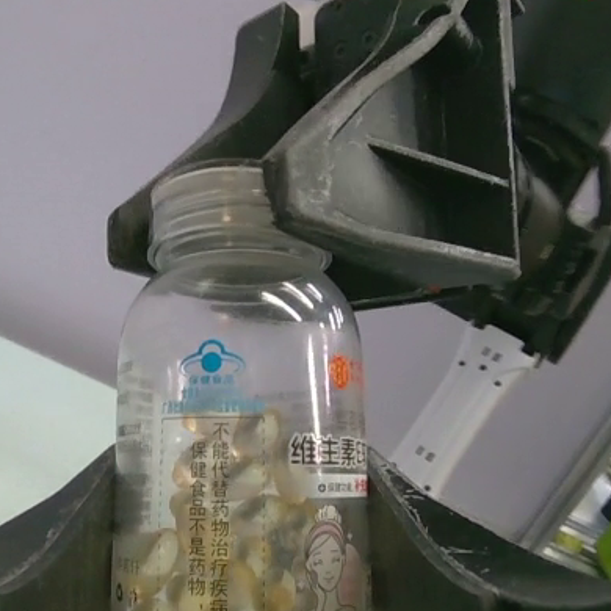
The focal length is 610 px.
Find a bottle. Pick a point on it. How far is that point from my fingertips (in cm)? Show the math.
Where the fingertips would meet: at (243, 443), depth ≈ 14.9 cm
Bottle: at (240, 588), depth ≈ 10.3 cm
Forward = object depth − fingertip depth = 10.3 − 14.9 = -4.6 cm
Right of the fingertips ≈ 0.0 cm
Down from the fingertips ≈ 1.9 cm
Straight-line distance = √(forward² + right² + down²) = √((-4.6)² + 0.0² + 1.9²) = 5.0 cm
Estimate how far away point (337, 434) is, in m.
0.114
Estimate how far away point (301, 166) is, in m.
0.115
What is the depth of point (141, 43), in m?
0.759
